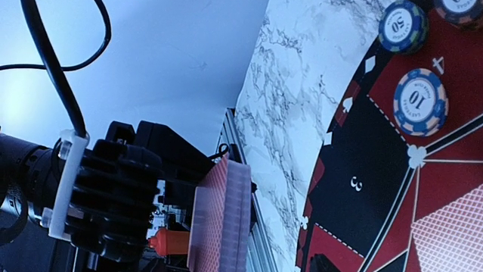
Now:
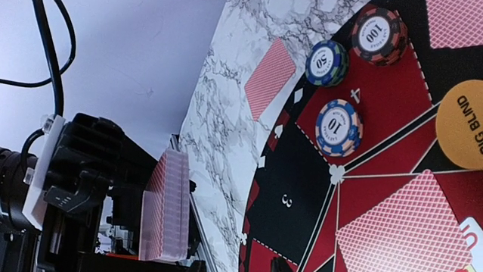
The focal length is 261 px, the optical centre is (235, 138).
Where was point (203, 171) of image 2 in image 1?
[261, 147]
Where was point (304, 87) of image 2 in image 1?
[377, 55]
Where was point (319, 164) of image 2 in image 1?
[396, 144]
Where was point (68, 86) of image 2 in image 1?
[115, 63]
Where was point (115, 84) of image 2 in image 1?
[166, 58]
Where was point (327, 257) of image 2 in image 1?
[399, 251]
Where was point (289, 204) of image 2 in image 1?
[358, 188]
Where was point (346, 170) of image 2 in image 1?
[428, 153]
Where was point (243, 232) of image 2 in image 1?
[304, 215]
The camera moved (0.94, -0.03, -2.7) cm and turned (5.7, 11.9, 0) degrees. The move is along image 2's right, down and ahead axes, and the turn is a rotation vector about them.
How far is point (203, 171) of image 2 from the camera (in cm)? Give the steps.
In image 1: (261, 147)
Lens distortion: small
Corrected for the turn = (261, 147) rotated by (-5.7, -11.9, 0) degrees = (207, 173)
Parallax in x = 207 - 203 = 4 px, too small to triangulate
Estimated depth ≈ 43.8 cm
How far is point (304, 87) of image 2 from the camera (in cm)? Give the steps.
In image 1: (377, 55)
Lens distortion: too large to triangulate
Estimated depth ≈ 23.7 cm
